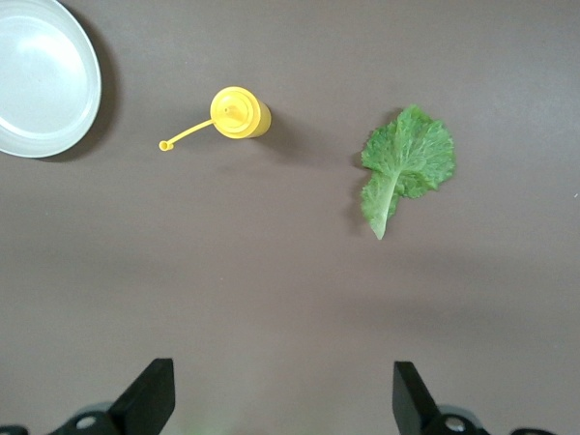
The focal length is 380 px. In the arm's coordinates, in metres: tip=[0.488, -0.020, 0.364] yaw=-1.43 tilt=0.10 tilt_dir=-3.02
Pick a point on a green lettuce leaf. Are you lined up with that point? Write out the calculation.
Green lettuce leaf: pixel (409, 155)
Where the gripper would land: (301, 218)
Offset right in the image ≈ 0.141 m
Offset up in the image ≈ 0.086 m
Image right, in the arm's axes = (cos(yaw), sin(yaw)) = (cos(-1.43), sin(-1.43)) = (0.140, -0.990)
Image up, in the arm's axes = (-sin(yaw), cos(yaw)) = (0.990, 0.140)
Move = offset right · image right + offset up · image up = 0.141 · (0.140, -0.990) + 0.086 · (0.990, 0.140) = (0.105, -0.128) m
Target = tip + move = (0.488, -0.020) + (0.105, -0.128) = (0.593, -0.148) m
Distance to move = √(0.105² + (-0.128)²) = 0.166 m
Lined up (within 0.02 m)? 0.166 ≥ 0.02, so no
